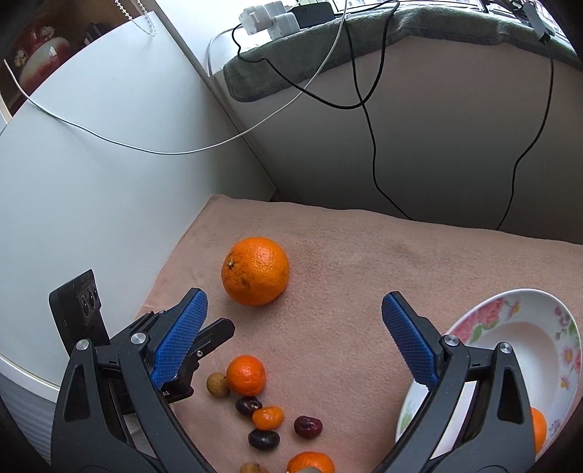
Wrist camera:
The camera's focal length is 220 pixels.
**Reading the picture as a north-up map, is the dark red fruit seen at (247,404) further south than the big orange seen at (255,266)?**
yes

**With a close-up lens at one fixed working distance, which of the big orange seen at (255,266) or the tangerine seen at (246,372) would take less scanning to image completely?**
the tangerine

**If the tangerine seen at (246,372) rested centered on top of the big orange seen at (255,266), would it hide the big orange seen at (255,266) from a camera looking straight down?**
no

